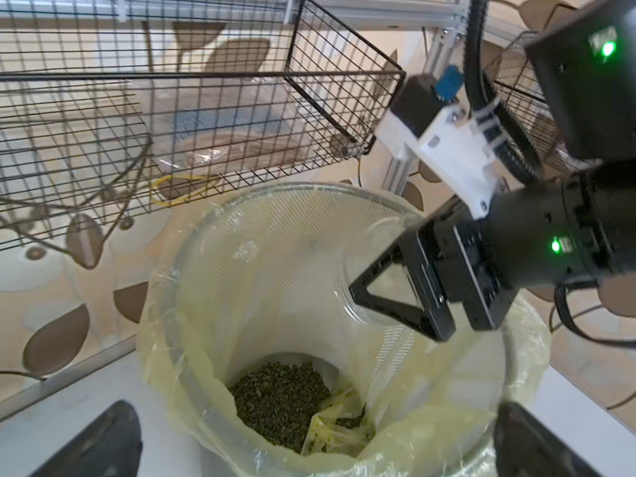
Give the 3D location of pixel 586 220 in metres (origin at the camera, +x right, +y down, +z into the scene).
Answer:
(0.145, -0.010, 0.194)

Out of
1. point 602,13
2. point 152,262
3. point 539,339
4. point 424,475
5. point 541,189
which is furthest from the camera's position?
point 152,262

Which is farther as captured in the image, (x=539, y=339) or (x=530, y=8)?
(x=530, y=8)

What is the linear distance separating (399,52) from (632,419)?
0.702m

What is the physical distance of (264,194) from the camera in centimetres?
34.4

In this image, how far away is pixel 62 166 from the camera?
1.122 feet

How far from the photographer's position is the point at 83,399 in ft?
1.478

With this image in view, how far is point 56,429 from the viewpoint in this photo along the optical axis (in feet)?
1.392

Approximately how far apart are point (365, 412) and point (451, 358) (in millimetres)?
194

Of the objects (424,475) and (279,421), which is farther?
(279,421)

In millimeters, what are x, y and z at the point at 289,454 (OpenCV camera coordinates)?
(-15, 102, 191)

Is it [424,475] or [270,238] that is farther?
[270,238]

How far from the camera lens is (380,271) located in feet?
0.944

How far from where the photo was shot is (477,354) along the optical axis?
0.291 meters

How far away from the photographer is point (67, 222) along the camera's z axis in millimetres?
378

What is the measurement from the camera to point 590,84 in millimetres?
151

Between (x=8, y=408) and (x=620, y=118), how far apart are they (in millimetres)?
606

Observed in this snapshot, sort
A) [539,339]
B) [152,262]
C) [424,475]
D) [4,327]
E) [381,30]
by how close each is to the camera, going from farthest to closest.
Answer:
[381,30] → [152,262] → [4,327] → [539,339] → [424,475]

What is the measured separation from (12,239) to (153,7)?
0.247 meters

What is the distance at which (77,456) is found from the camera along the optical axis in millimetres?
75

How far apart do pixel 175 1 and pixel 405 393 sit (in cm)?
41.7

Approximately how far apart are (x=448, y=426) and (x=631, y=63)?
19.5 cm

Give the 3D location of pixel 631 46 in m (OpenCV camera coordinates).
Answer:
(0.122, -0.070, 0.137)
